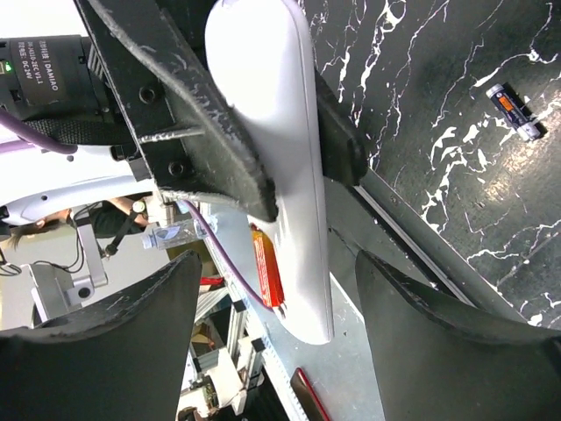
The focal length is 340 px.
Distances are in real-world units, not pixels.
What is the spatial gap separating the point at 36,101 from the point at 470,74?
0.910 feet

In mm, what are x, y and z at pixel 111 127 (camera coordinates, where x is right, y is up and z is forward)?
(-106, 53, 210)

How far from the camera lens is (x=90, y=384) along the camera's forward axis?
63 mm

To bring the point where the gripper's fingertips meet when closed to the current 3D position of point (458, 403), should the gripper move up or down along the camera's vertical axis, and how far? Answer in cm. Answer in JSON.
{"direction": "down", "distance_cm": 1.9}

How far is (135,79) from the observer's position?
129 millimetres

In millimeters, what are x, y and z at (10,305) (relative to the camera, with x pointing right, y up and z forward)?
(-1932, -647, 2402)

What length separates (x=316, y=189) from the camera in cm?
10.3

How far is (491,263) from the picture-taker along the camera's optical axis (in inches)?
10.39

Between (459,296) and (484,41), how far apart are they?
20.4 cm

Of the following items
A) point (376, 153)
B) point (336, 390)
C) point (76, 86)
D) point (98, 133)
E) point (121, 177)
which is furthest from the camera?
point (336, 390)

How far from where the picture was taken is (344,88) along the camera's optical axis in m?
0.36

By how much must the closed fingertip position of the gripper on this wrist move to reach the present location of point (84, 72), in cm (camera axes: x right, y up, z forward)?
(-10.8, 9.8, 3.8)

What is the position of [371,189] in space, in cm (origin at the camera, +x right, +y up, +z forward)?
(9.3, 2.7, 36.6)

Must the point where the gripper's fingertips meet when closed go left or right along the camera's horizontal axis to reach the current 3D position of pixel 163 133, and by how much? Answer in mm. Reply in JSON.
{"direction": "left", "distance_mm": 42}

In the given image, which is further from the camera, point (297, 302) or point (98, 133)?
point (98, 133)

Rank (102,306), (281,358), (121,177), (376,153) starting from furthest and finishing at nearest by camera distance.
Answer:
1. (281,358)
2. (121,177)
3. (376,153)
4. (102,306)

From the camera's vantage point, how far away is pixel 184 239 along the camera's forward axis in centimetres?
88.4

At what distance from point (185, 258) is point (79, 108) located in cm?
12.3

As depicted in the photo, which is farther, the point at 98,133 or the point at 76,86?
the point at 98,133

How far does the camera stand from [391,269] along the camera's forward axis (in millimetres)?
117

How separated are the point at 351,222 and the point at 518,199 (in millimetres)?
184

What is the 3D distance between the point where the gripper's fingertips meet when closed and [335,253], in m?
0.30

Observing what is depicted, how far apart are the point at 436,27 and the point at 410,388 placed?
268 millimetres

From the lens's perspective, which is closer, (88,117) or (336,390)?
(88,117)

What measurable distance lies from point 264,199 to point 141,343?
0.05 m

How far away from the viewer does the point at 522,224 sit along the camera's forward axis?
0.779 feet

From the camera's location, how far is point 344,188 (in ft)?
1.30
